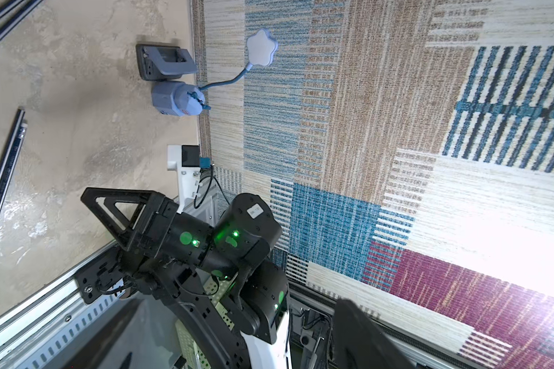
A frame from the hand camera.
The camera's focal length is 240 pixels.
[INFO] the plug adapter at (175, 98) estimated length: 104 mm
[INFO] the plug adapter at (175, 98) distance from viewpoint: 439 mm
